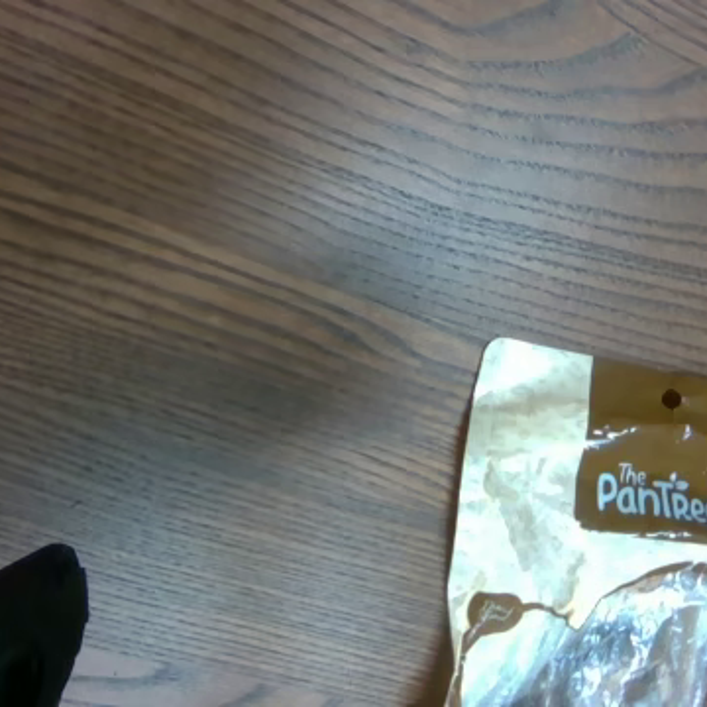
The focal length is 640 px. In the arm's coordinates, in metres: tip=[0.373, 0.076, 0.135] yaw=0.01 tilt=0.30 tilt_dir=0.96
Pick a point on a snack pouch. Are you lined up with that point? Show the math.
Snack pouch: pixel (639, 468)
Going straight down, the gripper lands at: (334, 365)
Error right in the picture ≈ 0.122 m
Error up in the picture ≈ -0.044 m
Picture right, in the arm's axes = (cos(yaw), sin(yaw)) = (cos(0.01), sin(0.01)) = (1.000, 0.010)
Picture up, in the arm's axes = (-sin(yaw), cos(yaw)) = (-0.010, 1.000)
Move = error right × picture right + error up × picture up = 0.122 × (1.000, 0.010) + (-0.044) × (-0.010, 1.000) = (0.122, -0.043) m
New position = tip + move = (0.373, 0.076) + (0.122, -0.043) = (0.495, 0.033) m
Length of the move = √(0.122² + (-0.043)²) = 0.129 m
Lined up (within 0.02 m)? 0.129 ≥ 0.02, so no
